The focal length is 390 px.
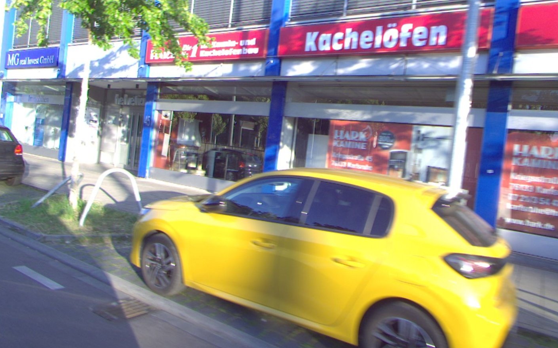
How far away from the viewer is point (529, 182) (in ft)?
22.4

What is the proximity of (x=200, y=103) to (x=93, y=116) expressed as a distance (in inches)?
284

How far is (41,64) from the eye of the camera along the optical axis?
16.5 meters

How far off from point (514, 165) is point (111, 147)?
14.8 metres

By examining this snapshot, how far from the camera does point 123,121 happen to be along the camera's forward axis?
16.3 m

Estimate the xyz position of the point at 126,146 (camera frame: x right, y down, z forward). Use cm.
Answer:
(-679, -122, 1812)

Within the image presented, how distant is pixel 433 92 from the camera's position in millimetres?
8368

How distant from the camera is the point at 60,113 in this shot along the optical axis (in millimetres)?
17496

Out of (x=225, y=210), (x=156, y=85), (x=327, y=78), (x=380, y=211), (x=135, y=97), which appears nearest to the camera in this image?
(x=380, y=211)

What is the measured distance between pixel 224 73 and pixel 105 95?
27.9 feet

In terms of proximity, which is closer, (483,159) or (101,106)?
(483,159)

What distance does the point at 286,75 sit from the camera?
31.2 ft

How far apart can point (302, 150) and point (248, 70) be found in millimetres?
2495

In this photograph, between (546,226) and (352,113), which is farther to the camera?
(352,113)

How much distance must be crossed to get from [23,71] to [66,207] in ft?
45.3

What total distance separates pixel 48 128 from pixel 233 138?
349 inches

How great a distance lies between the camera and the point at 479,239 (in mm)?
2798

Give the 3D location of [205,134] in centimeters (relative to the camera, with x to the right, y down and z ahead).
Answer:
(-273, -141, 1482)

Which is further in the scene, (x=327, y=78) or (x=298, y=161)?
(x=298, y=161)

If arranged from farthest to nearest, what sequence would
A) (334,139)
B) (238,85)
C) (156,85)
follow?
(156,85) → (238,85) → (334,139)

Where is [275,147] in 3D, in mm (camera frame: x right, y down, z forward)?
(-83, -644, 9970)

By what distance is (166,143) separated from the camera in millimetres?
13471

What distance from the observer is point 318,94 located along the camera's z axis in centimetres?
1087
